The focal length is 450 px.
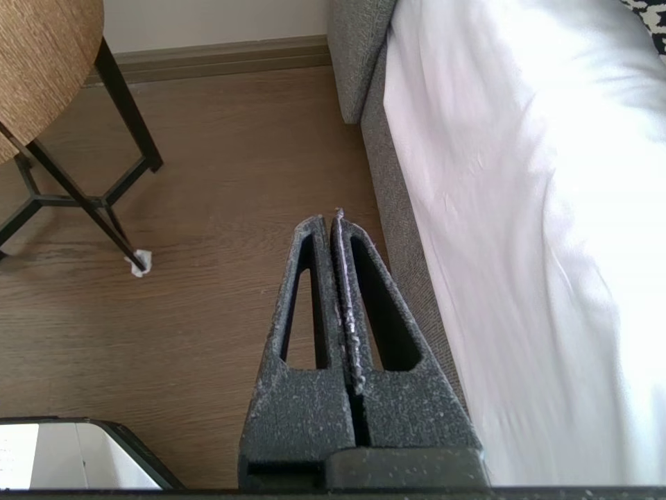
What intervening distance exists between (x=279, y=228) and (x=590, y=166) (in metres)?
0.67

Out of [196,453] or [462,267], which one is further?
[196,453]

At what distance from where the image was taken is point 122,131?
968mm

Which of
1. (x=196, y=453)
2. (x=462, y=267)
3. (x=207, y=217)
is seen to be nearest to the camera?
(x=462, y=267)

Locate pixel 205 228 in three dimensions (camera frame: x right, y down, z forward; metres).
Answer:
(-0.267, -0.044, 0.903)

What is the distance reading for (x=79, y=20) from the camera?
1.339 ft

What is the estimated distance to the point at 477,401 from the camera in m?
0.47

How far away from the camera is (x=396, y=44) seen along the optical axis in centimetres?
60.6

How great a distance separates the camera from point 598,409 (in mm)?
305

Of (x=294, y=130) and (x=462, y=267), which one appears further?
(x=294, y=130)

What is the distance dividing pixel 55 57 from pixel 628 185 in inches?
18.89

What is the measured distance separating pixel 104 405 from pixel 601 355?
78.5cm

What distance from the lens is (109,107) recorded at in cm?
98.4

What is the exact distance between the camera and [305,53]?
1.03 meters

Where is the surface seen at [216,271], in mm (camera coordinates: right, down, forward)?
(-235, 42, 873)

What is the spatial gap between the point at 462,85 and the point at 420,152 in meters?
0.12

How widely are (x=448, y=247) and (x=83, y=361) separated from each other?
2.296 feet

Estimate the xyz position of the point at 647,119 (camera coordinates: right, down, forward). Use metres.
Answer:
(0.203, -0.085, 0.307)

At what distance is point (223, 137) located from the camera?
981 mm

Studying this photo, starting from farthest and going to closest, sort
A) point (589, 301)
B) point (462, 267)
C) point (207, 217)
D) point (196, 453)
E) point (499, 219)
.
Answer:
point (207, 217) > point (196, 453) > point (462, 267) > point (499, 219) > point (589, 301)

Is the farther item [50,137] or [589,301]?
[50,137]

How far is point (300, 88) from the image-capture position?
1036 mm

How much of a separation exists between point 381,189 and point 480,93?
371 mm
